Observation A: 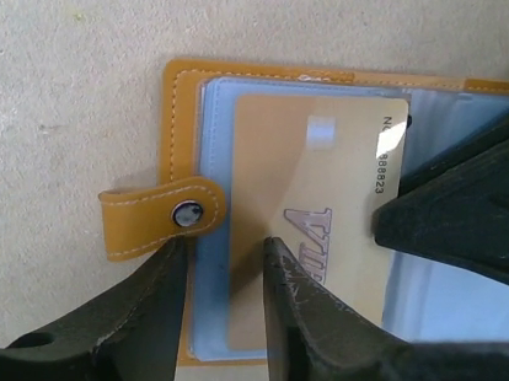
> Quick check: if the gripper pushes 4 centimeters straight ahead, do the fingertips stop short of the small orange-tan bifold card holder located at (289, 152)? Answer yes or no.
No.
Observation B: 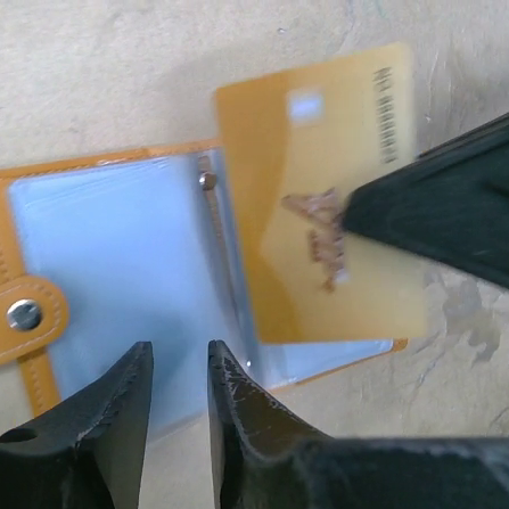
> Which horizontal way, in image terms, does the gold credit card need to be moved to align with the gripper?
Left.
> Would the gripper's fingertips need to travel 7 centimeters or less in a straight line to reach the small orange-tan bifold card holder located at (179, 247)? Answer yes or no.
Yes.
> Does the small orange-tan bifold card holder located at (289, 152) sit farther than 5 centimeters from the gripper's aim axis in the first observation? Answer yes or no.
No.
